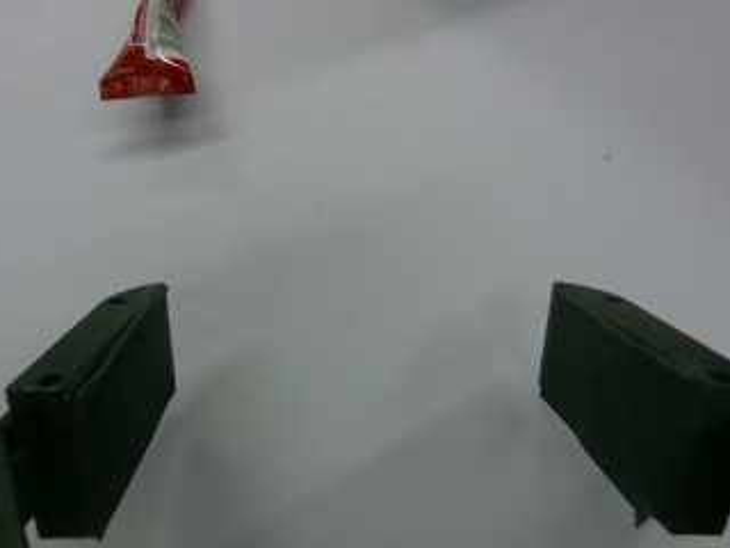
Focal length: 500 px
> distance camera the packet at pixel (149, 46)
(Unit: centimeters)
13.4 centimeters
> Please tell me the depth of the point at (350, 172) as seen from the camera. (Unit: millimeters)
149 millimeters
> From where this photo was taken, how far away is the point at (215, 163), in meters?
0.147 meters
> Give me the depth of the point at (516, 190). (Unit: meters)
0.150 meters
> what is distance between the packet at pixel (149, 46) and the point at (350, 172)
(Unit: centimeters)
6.7 centimeters
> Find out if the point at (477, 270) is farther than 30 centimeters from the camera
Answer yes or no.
no
